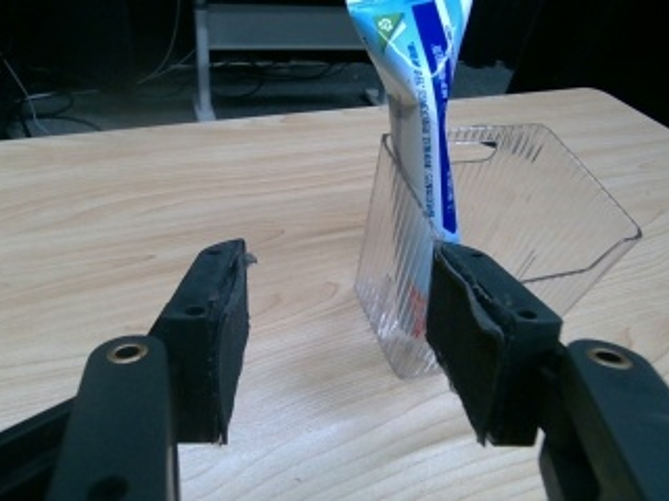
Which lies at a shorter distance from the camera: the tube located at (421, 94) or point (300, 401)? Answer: The tube located at (421, 94).
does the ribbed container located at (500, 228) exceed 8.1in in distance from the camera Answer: Yes
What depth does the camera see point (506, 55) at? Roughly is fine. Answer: It's 2.37m away.
